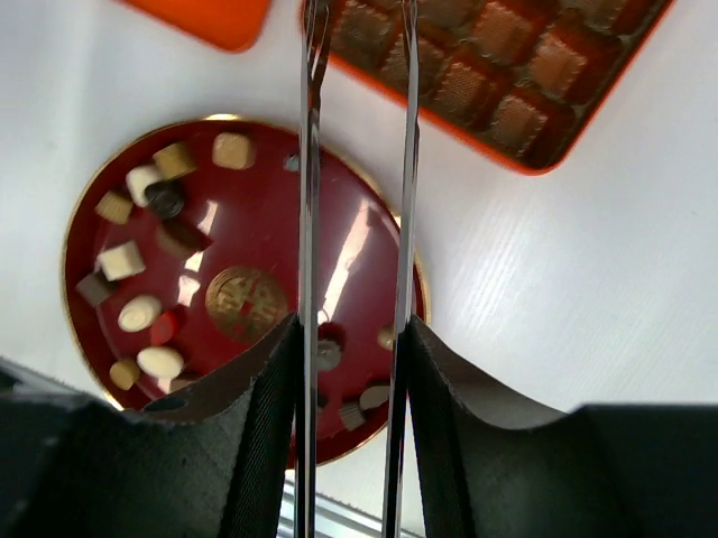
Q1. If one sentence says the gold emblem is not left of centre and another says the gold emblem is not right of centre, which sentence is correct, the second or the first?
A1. the second

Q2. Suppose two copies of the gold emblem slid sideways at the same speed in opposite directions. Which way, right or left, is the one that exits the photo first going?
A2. left

